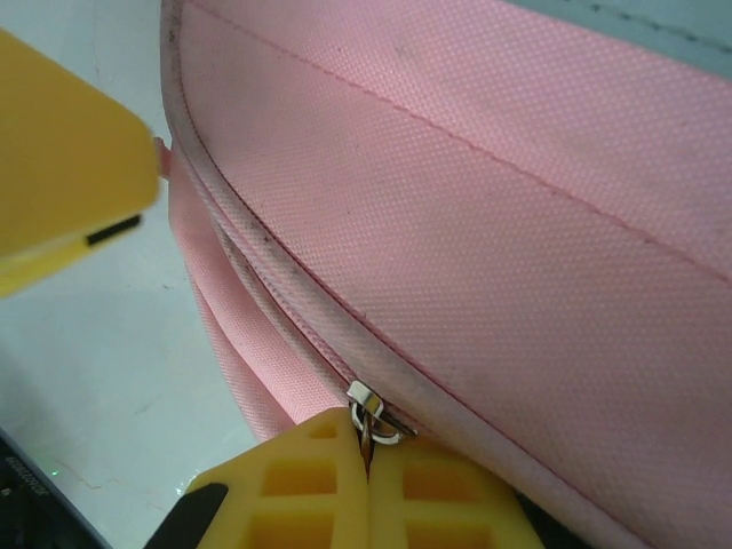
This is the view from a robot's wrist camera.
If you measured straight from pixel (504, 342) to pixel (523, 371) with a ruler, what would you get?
0.2 inches.

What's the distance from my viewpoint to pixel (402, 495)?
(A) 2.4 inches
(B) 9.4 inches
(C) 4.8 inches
(A)

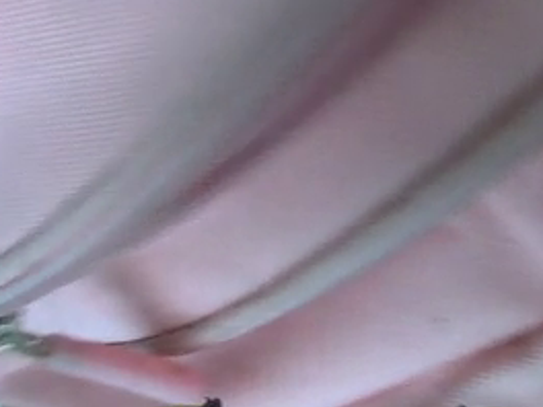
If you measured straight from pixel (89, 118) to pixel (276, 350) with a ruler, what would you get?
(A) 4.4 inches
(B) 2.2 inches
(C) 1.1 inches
(B)

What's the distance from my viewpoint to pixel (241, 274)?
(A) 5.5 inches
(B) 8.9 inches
(A)

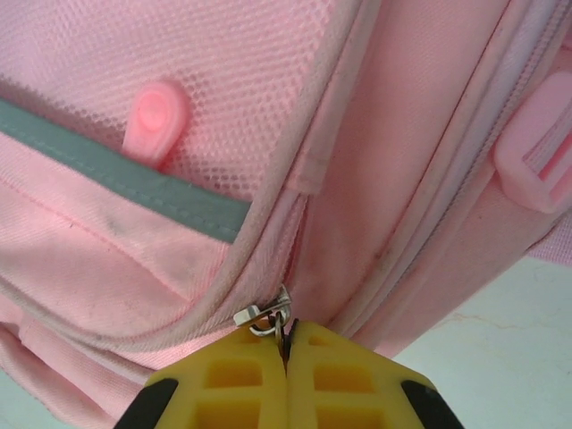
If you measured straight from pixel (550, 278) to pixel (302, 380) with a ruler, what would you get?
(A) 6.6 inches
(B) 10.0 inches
(A)

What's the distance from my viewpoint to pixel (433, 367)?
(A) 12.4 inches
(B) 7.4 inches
(B)

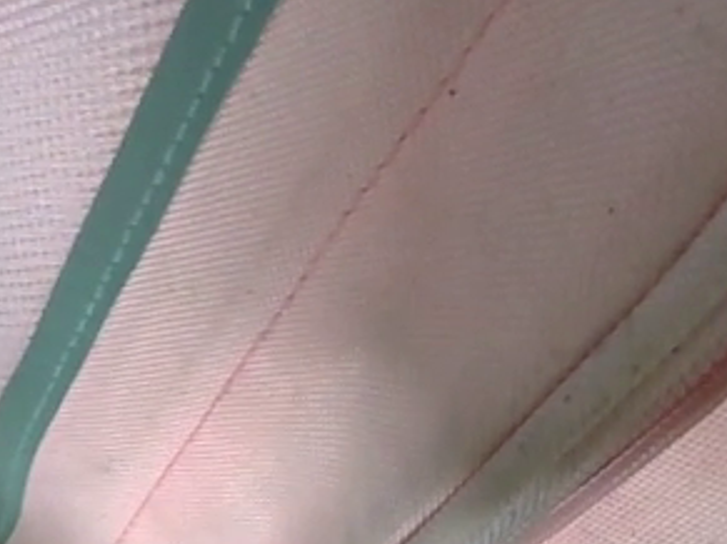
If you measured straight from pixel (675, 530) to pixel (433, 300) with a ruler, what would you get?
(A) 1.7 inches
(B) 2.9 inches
(A)

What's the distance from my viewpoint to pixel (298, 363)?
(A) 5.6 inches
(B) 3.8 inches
(A)

